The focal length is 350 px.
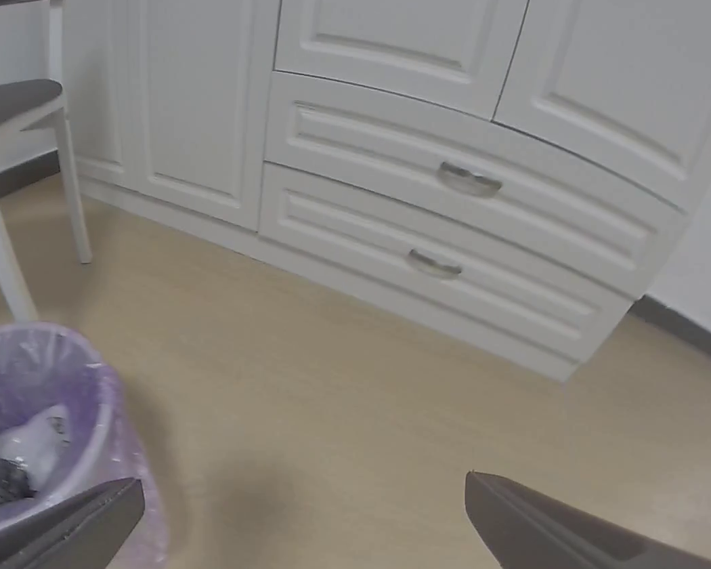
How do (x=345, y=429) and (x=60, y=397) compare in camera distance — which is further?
(x=345, y=429)

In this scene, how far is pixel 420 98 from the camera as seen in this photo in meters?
0.556

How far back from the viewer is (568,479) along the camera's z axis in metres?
0.558

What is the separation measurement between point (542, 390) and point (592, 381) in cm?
19.6

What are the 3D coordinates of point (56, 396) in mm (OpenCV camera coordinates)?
(-314, 117, 278)

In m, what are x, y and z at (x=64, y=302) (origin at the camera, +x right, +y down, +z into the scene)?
(-0.610, 0.030, 0.587)

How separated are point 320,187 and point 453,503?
613 millimetres

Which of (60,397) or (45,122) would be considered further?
(45,122)

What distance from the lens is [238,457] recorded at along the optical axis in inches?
18.08

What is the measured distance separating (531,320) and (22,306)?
0.889m

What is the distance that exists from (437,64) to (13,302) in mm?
729

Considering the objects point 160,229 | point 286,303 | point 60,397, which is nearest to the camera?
point 60,397

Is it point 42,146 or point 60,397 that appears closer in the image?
point 60,397

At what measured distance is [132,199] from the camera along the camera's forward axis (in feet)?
2.902

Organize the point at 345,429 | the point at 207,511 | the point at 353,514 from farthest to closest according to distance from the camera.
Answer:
the point at 345,429, the point at 353,514, the point at 207,511

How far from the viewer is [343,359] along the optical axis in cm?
67.1

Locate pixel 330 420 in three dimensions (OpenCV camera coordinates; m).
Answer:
(-0.037, 0.223, 0.554)

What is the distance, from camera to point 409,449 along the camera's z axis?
0.544 meters

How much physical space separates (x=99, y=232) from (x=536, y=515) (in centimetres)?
107.1

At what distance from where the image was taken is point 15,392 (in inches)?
10.17

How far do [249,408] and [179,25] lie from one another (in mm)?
772

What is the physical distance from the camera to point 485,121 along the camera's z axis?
54.4 cm

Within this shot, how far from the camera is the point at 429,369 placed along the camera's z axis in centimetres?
70.2
